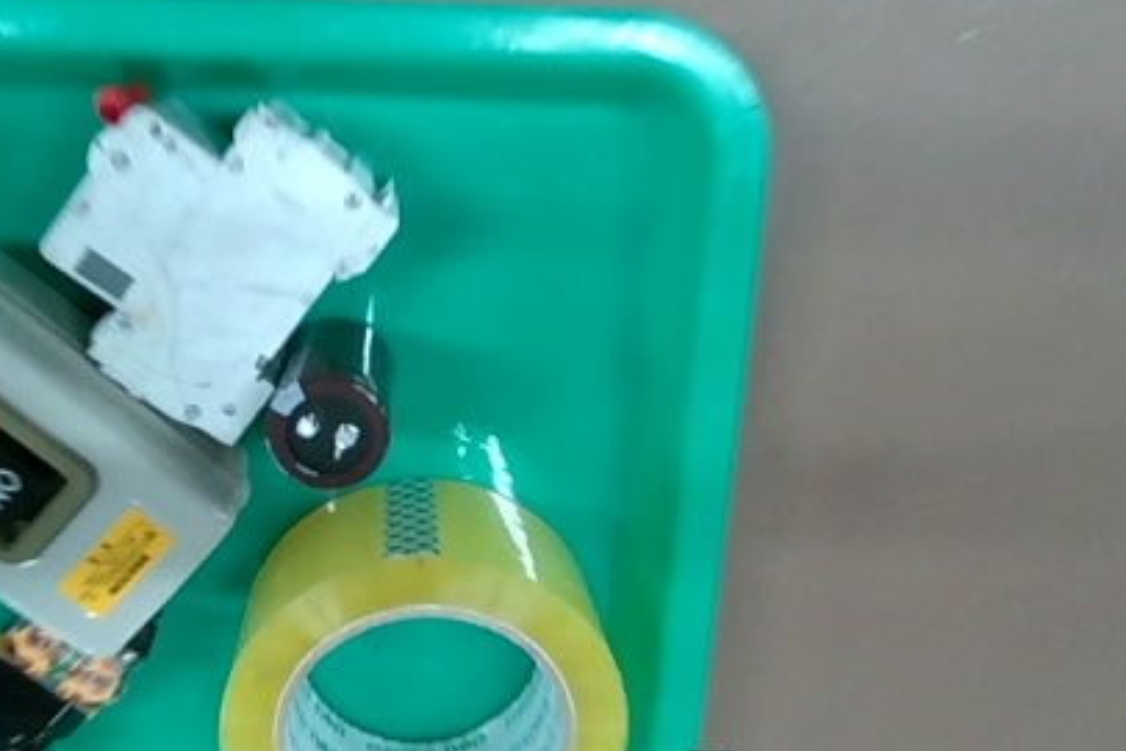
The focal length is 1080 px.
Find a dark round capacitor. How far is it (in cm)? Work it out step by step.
Location: (331, 403)
Endpoints: (273, 404), (386, 404)
Span in pixels = 386 - 273 = 113 px
Real span: about 2.7 cm
Depth = focal length * real span / span in pixels = 1080 * 2.7 / 113 = 25.8 cm
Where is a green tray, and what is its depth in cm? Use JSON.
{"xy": [558, 297], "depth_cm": 30.2}
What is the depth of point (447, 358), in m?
0.307
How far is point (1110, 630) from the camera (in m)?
0.352
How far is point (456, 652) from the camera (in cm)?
34.0
